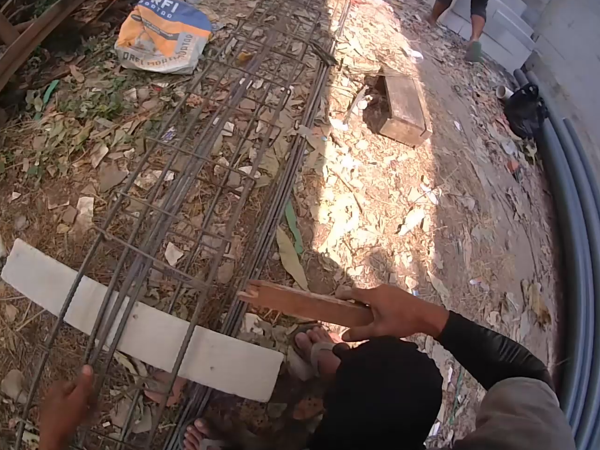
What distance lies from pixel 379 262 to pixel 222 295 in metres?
0.447

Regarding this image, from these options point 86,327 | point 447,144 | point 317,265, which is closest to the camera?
point 86,327

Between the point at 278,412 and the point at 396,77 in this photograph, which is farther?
the point at 396,77

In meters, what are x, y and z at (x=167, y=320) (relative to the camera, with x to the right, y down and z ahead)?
(-0.222, 0.167, 0.436)

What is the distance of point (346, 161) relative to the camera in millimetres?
927

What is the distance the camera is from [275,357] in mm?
458

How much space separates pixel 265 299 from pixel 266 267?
259mm

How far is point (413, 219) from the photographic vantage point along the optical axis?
90.6cm

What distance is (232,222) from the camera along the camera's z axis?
1.639ft

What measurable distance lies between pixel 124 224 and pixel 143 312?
329 mm

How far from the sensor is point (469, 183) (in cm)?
103.9

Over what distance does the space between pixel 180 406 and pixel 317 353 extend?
34.3 cm

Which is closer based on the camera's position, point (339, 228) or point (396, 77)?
point (339, 228)

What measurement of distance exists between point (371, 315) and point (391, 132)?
741 mm

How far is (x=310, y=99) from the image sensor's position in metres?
0.961

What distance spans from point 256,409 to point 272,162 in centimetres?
67.7

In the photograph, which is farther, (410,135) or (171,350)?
(410,135)

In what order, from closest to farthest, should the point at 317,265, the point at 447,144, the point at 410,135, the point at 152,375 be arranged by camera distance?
the point at 152,375 < the point at 317,265 < the point at 410,135 < the point at 447,144

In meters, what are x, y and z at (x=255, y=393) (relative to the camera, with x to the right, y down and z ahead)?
(-0.062, 0.287, 0.422)

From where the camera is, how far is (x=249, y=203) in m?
0.772

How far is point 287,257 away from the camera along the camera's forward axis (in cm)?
73.9

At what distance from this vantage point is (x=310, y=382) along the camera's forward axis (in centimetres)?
61.0

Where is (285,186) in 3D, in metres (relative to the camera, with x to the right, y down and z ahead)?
(-0.042, -0.110, 0.819)
